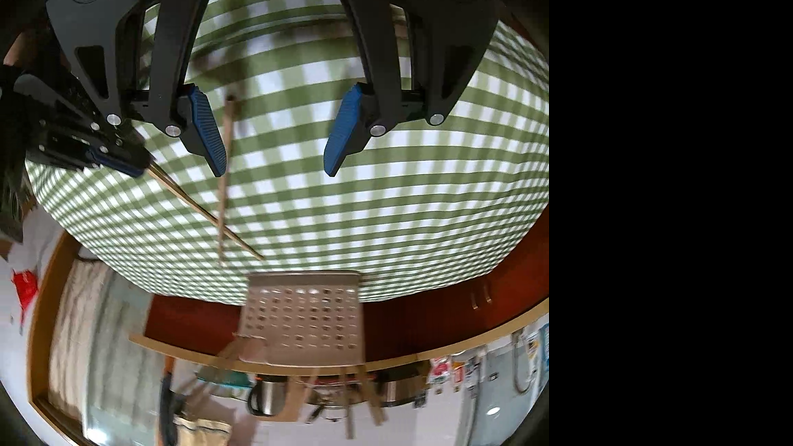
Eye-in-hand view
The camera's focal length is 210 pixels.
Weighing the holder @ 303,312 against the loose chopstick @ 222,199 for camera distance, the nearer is the loose chopstick.
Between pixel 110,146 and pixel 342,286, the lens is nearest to pixel 110,146.
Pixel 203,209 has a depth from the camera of 8.6 in.
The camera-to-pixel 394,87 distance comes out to 2.0 in.
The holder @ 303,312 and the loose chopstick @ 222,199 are 7.6 in apart.
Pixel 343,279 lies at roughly 12.1 in from the camera.
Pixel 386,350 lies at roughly 25.4 in from the camera.
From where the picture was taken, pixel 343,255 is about 10.8 in away.
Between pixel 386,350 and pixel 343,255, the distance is 27.0 in.
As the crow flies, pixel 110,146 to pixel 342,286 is 13.0 in.
